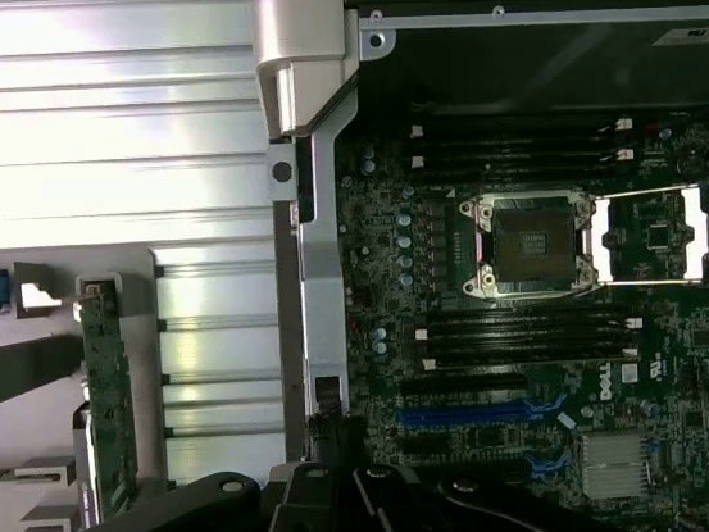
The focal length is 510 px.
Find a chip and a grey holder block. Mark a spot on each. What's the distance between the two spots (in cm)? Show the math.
Chip: pixel (535, 240), depth: about 35.4 cm
Grey holder block: pixel (42, 468), depth: about 34.2 cm
Offset in the image plane: about 37.5 cm
Depth offset = 35.4 - 34.2 = 1.2 cm
Distance = sqrt(offset in the image plane^2 + depth offset^2) = sqrt(37.5^2 + 1.2^2) = 37.5 cm
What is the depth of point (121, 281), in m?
0.33
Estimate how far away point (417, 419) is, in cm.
35.0
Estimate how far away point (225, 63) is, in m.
0.37
